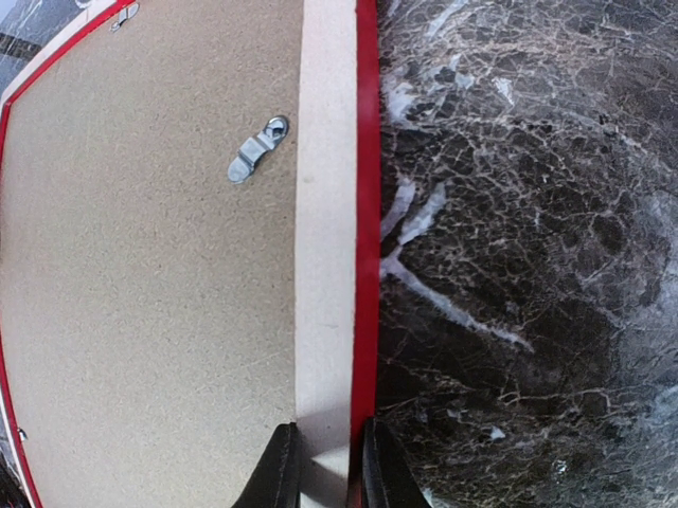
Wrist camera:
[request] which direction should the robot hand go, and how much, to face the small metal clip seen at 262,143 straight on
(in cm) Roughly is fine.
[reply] left by 2, up by 7
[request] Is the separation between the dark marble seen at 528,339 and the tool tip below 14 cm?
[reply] Yes
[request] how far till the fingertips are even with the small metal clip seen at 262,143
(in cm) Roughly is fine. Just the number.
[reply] 4
